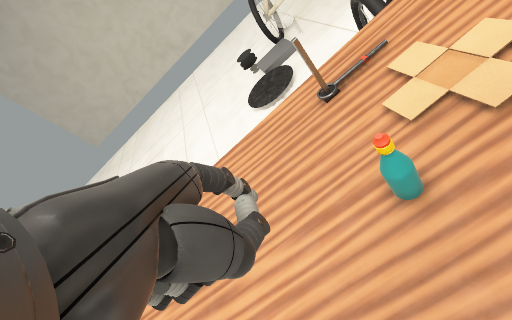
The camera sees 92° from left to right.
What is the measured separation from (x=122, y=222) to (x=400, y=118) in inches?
26.81

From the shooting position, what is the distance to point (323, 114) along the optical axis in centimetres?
79.1

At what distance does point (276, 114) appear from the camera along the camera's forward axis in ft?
3.150

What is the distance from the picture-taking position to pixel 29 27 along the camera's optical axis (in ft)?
18.774

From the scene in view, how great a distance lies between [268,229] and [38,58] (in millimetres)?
8412

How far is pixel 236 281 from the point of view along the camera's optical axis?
65.6 centimetres

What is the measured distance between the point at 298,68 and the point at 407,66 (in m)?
2.051

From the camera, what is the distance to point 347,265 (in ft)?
1.651

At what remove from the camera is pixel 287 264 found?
589mm

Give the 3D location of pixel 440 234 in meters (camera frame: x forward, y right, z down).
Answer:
(0.434, 0.325, 0.131)

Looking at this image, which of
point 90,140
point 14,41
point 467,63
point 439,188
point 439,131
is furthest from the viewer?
point 90,140

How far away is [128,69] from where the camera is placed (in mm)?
6775

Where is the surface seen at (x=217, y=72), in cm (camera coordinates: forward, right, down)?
(419.8, -65.5, -148.9)

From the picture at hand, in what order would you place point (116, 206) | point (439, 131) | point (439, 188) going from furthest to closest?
point (439, 131) → point (439, 188) → point (116, 206)

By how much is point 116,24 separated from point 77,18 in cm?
82.1

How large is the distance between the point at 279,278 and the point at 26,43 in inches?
323.61

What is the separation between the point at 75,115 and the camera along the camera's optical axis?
7.035 meters

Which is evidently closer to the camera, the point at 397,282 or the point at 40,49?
the point at 397,282

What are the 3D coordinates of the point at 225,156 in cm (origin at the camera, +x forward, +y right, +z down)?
(103.3, -12.8, -1.5)

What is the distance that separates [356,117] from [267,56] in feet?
8.528

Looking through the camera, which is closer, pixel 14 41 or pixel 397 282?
pixel 397 282

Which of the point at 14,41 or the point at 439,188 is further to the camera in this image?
the point at 14,41

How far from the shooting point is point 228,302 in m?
0.637
